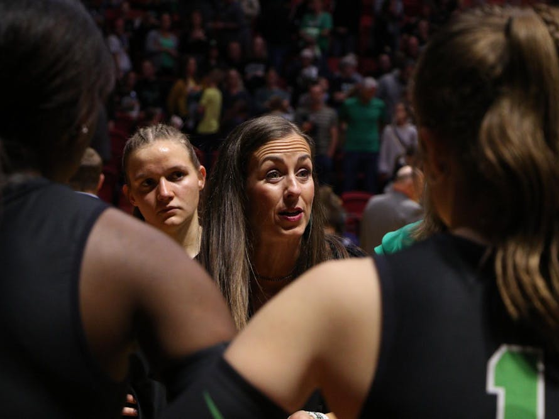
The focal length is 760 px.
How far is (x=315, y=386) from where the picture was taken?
1.20 m

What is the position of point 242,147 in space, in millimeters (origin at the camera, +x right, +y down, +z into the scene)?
(-146, -244, 2991)

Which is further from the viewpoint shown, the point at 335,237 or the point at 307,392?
the point at 335,237

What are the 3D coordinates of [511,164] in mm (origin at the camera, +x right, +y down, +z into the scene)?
(351, -68, 1155)

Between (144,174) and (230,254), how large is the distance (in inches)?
26.1

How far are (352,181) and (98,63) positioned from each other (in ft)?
31.6

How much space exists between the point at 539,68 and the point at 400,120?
925cm

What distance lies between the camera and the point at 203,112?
37.1 ft

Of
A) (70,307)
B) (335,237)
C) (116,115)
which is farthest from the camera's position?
(116,115)

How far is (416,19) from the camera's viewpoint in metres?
14.4

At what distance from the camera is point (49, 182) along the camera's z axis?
4.06 ft

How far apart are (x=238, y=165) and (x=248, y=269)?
417 mm

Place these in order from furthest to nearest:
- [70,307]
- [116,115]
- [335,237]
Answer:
1. [116,115]
2. [335,237]
3. [70,307]

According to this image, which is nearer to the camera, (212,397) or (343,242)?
(212,397)

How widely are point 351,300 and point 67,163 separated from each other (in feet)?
1.73

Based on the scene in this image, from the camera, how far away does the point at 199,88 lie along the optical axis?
1188cm

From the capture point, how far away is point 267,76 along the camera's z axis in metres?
11.9

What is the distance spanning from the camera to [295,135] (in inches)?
119

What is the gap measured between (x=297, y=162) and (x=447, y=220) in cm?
169

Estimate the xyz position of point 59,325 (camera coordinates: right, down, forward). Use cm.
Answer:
(-33, 17, 114)

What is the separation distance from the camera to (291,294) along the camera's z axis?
3.82 ft

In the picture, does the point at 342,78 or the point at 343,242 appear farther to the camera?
the point at 342,78

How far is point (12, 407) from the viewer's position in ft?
3.74
